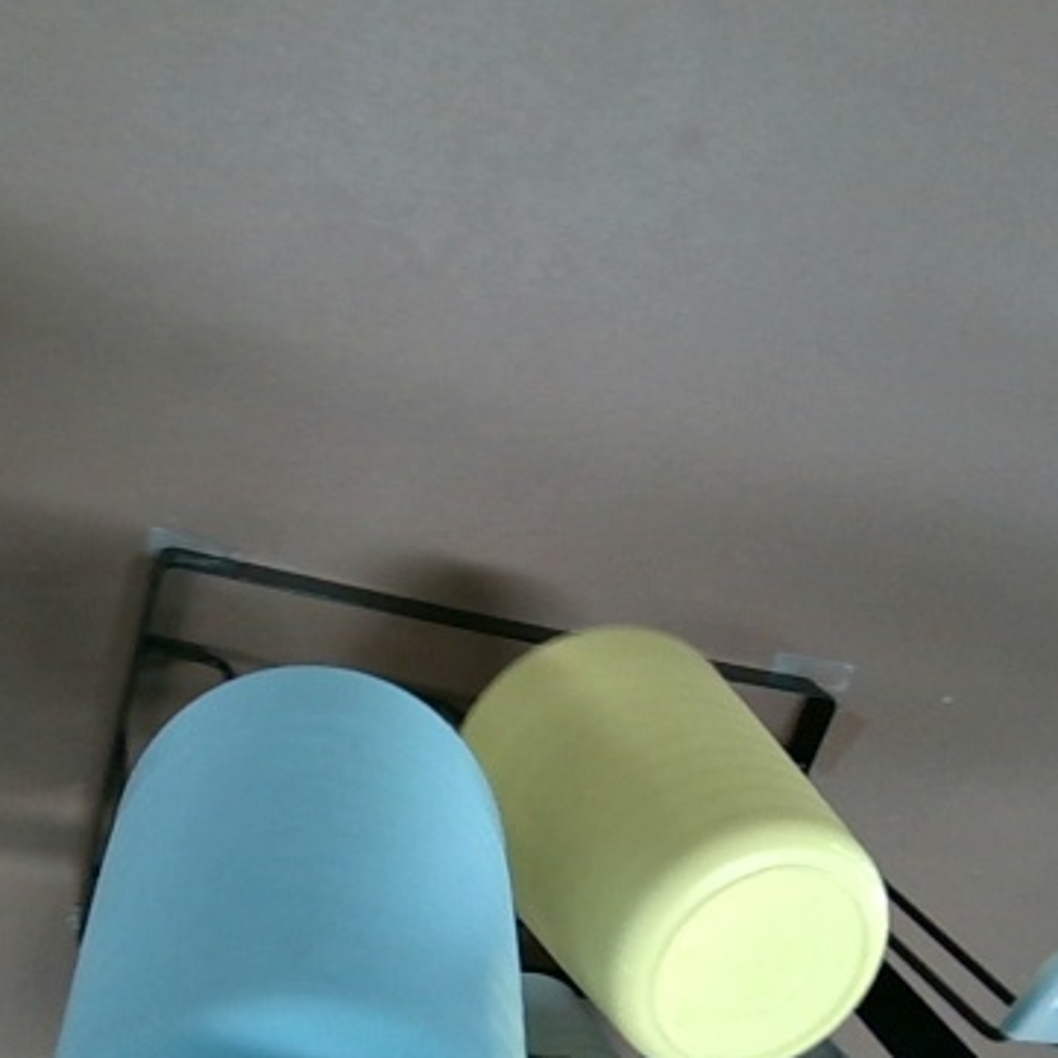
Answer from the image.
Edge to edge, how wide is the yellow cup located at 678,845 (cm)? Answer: 7.1
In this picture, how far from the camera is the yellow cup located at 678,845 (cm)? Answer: 23.7
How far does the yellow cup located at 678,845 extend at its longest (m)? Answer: 0.115
